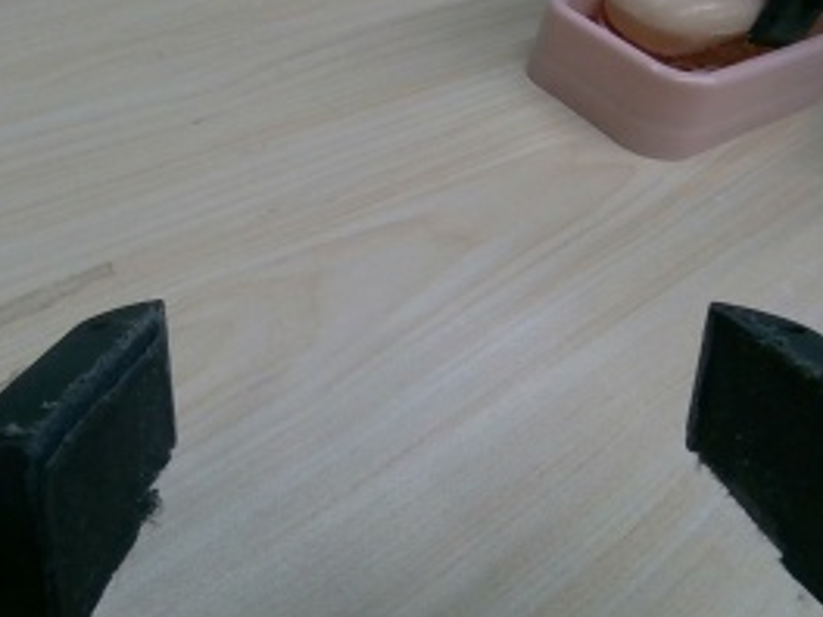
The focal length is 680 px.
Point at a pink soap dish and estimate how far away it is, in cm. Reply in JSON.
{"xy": [668, 110], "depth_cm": 25.3}
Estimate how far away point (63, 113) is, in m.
0.256
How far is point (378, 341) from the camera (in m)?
0.197
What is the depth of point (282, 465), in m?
0.169
